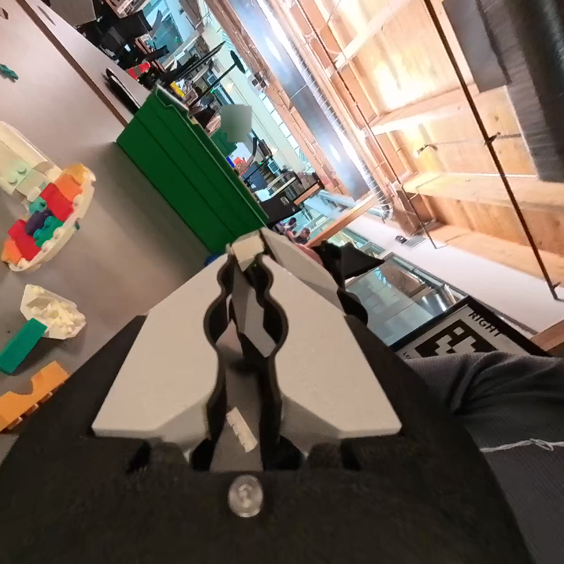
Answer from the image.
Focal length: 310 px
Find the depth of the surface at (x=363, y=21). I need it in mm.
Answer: 4700 mm
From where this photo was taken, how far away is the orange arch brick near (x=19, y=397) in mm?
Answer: 104 mm
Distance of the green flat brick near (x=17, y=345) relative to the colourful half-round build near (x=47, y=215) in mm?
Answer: 60 mm
